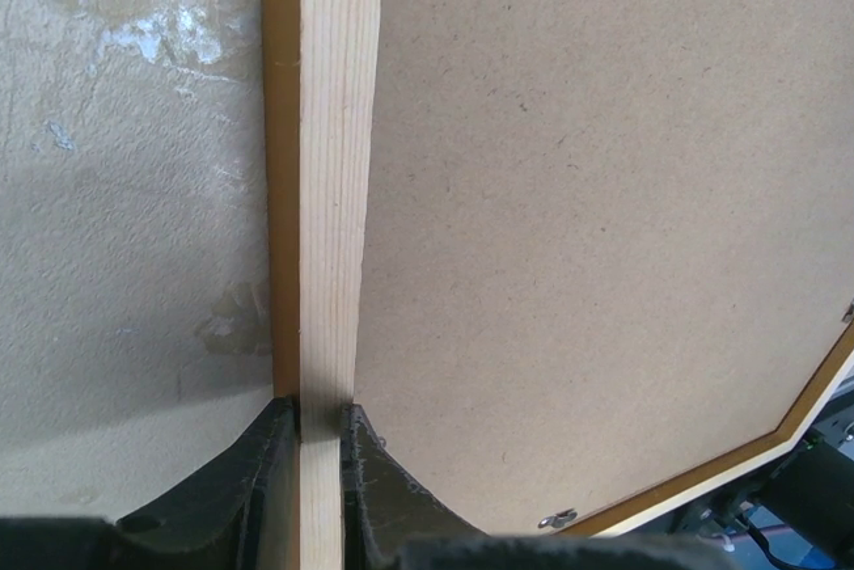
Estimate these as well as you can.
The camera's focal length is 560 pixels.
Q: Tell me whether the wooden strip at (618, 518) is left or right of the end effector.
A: That's right.
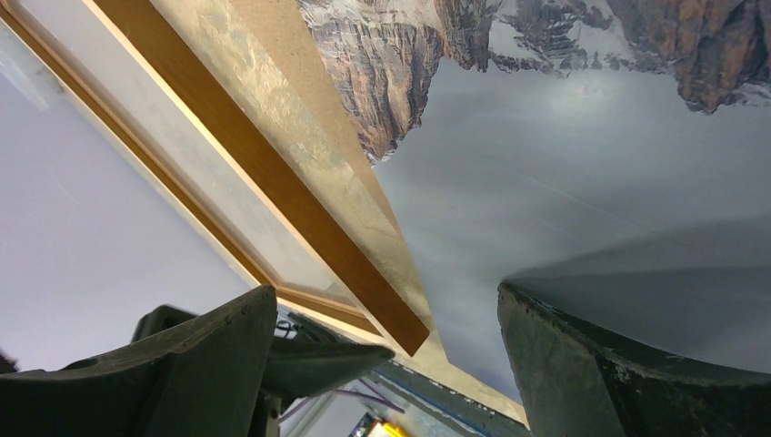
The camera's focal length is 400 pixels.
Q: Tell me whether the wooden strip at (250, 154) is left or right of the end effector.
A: That's left.
